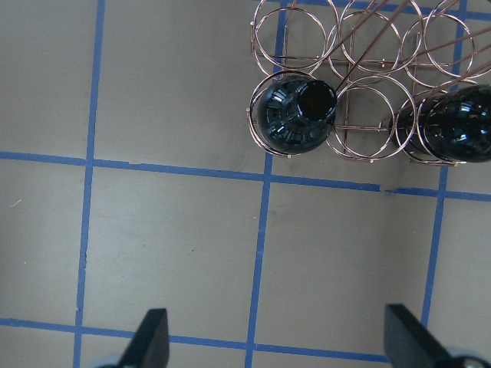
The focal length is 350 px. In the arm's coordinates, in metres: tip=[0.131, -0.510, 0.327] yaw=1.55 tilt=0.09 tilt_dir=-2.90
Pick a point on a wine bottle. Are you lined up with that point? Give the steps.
Wine bottle: at (297, 106)
Where the gripper would land: (262, 224)
Error right in the picture ≈ 0.020 m
Error up in the picture ≈ 0.107 m
Picture right, in the arm's axes = (cos(yaw), sin(yaw)) = (cos(1.55), sin(1.55)) = (0.021, 1.000)
Picture up, in the arm's axes = (-sin(yaw), cos(yaw)) = (-1.000, 0.021)
Move = error right × picture right + error up × picture up = 0.020 × (0.021, 1.000) + 0.107 × (-1.000, 0.021) = (-0.107, 0.022) m
Goal = tip + move = (0.131, -0.510) + (-0.107, 0.022) = (0.024, -0.488) m
Length of the move = √((-0.107)² + 0.022²) = 0.109 m
Lined up (within 0.02 m)? 0.109 ≥ 0.02, so no
